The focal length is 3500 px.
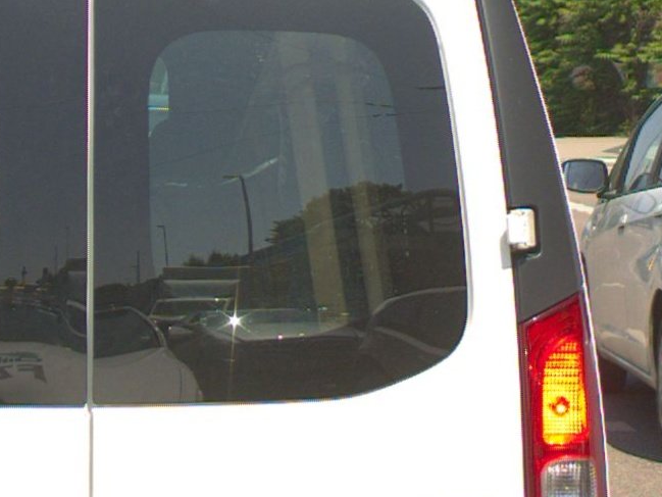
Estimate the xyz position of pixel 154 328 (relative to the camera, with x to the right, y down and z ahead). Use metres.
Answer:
(-0.22, 0.10, 4.36)

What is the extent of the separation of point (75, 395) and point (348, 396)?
0.34 metres

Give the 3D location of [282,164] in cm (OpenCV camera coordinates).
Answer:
(-7, -12, 495)

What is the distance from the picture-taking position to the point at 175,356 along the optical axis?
4.44 meters

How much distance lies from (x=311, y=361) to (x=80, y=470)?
755 mm

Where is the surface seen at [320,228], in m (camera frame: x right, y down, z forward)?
(-0.01, -0.03, 4.80)

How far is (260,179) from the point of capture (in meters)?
5.12

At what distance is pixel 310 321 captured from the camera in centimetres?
499

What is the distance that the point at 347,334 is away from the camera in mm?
4821

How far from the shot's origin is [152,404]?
14.1 feet

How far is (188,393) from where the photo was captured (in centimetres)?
443

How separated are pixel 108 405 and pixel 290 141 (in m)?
0.70

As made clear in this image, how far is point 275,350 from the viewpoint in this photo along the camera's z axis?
5.39 metres

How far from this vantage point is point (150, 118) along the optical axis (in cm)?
443

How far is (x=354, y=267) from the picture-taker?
15.8 feet

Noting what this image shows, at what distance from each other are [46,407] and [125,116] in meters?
0.37
